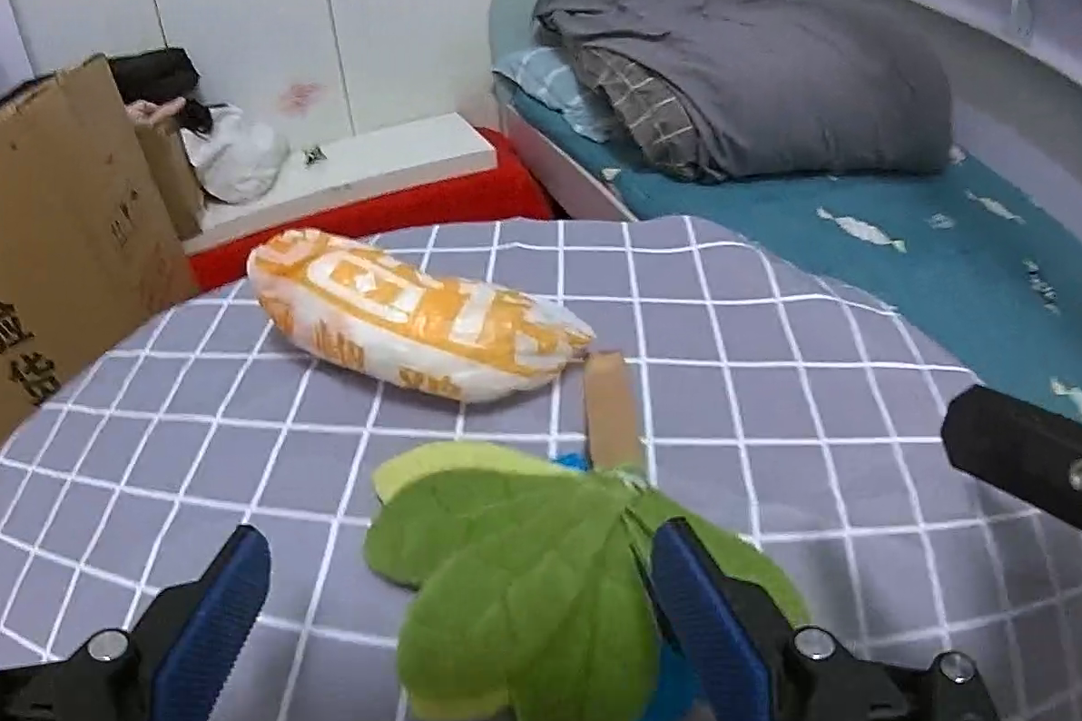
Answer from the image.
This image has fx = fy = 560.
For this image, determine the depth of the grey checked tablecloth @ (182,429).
215 mm
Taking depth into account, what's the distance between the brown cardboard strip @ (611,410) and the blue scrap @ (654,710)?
103 mm
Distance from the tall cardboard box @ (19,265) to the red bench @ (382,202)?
707 mm
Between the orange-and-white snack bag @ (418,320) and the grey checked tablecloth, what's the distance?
114 mm
